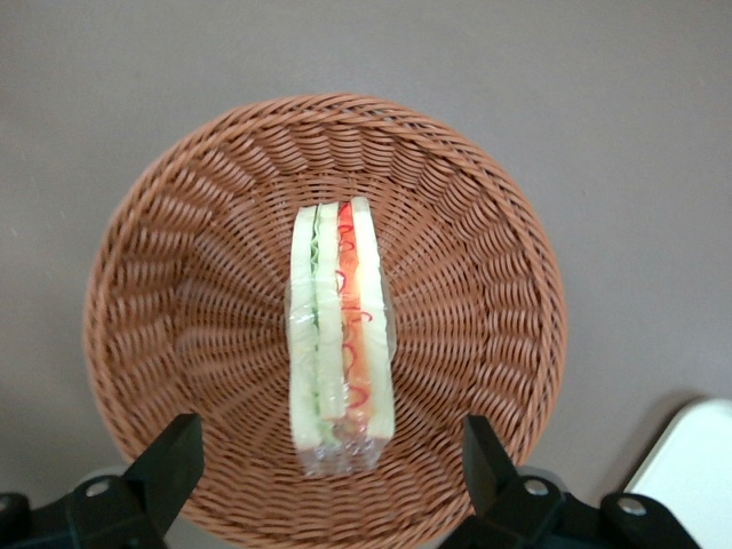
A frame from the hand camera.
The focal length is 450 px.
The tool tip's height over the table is 0.161 metres.
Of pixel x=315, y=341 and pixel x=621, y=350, pixel x=315, y=341 is higher.
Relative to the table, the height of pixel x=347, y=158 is 0.024 metres.
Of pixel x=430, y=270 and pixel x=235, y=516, pixel x=430, y=270 is lower.
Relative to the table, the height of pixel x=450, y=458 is 0.034 metres.
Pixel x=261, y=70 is 0.000 metres above the table.
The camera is 0.317 metres above the table.
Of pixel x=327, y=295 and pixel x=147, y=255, pixel x=327, y=295 is higher.
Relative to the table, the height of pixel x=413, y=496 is 0.040 metres.
